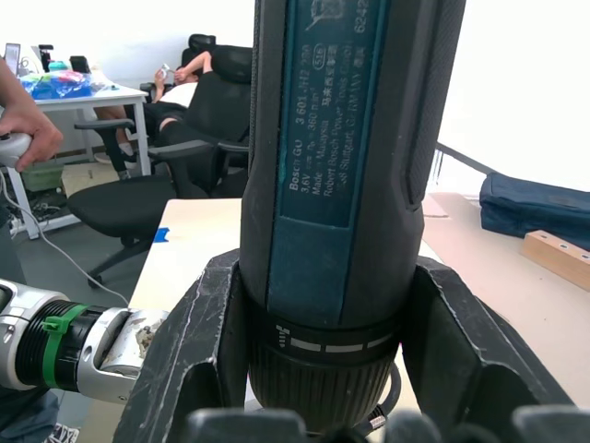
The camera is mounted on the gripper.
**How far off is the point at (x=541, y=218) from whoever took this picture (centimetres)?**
55.1 centimetres

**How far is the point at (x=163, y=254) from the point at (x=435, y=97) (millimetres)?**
476 millimetres

